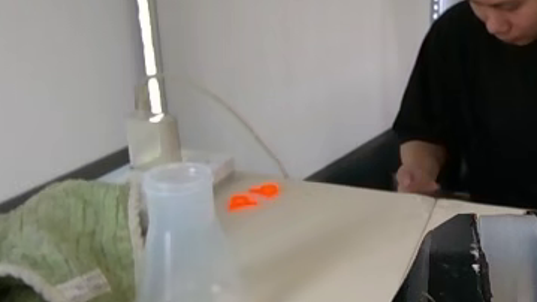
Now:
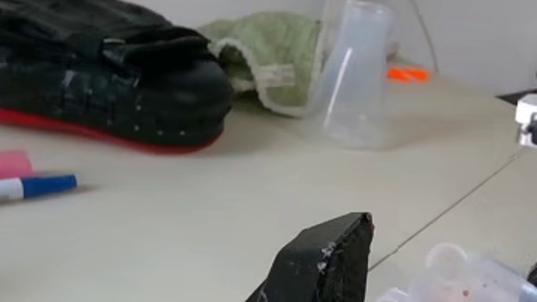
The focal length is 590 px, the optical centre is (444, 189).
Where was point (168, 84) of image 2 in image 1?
out of view
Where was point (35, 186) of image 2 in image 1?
out of view
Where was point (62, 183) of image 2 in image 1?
out of view
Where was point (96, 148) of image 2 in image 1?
out of view
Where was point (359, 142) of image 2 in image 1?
out of view
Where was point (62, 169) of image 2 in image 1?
out of view
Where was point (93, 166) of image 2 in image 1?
out of view
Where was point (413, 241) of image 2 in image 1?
out of view
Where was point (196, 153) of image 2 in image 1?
out of view
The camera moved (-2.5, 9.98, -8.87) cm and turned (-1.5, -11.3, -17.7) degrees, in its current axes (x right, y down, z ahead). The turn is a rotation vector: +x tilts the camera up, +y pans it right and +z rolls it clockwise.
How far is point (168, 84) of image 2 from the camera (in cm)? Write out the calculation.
In image 1: out of view, so can't triangulate
Estimated depth ~ 45.6 cm
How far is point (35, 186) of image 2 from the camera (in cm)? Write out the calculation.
In image 1: out of view, so can't triangulate
Estimated depth ~ 37.1 cm
